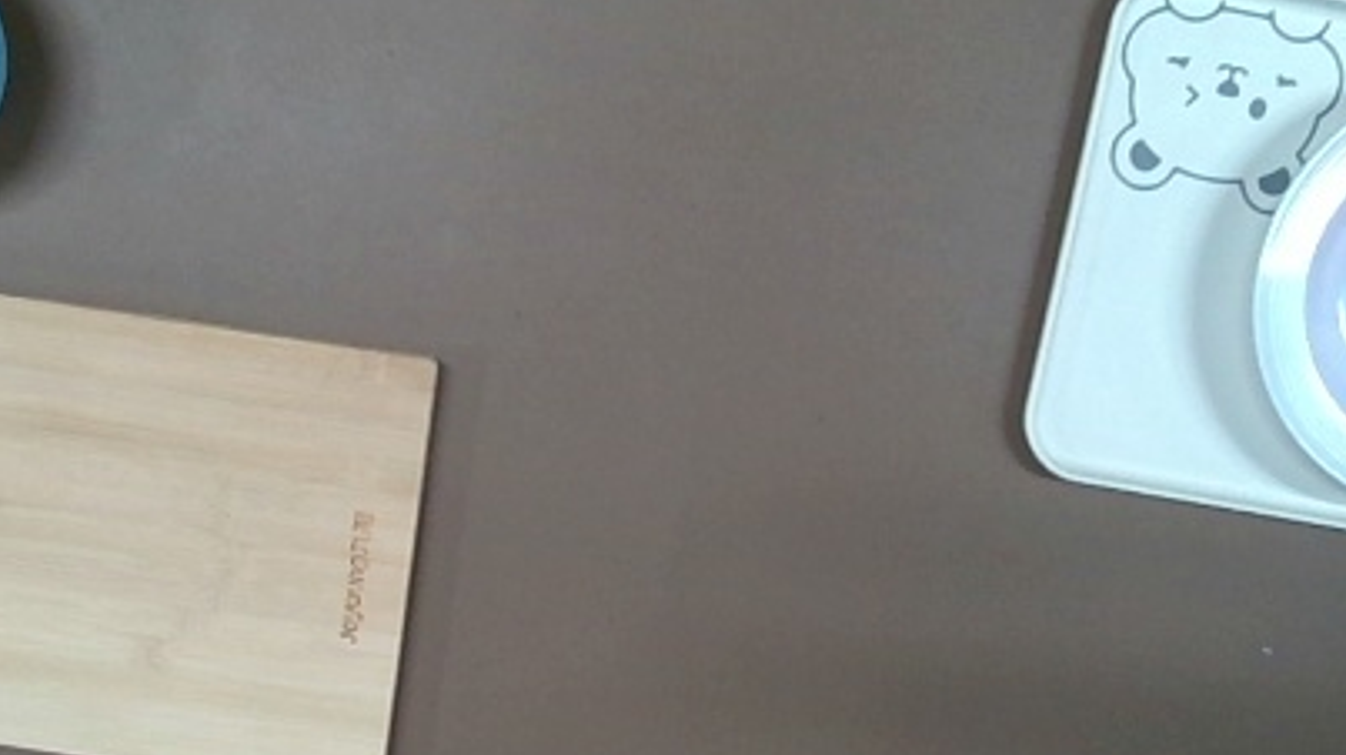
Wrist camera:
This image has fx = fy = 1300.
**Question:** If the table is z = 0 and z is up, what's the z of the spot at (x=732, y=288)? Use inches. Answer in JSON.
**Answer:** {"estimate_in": 0.0}

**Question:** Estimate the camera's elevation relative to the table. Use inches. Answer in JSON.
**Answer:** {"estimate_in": 26.7}

